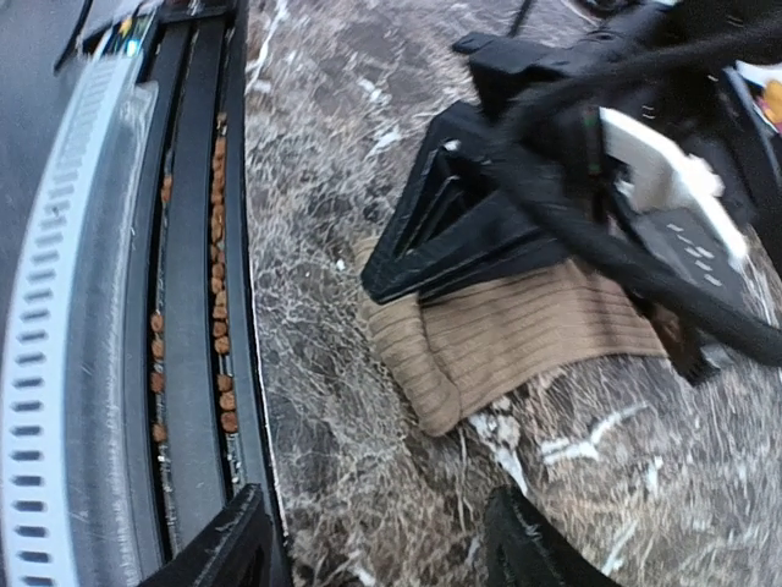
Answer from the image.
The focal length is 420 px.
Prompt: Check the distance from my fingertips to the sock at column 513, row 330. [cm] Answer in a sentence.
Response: Distance from the claw tips to the sock at column 513, row 330 is estimated at 11.2cm.

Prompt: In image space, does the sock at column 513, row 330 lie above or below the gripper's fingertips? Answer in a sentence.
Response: In the image, the sock at column 513, row 330 is above the gripper's fingertips.

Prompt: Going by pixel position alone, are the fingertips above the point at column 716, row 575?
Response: Yes.

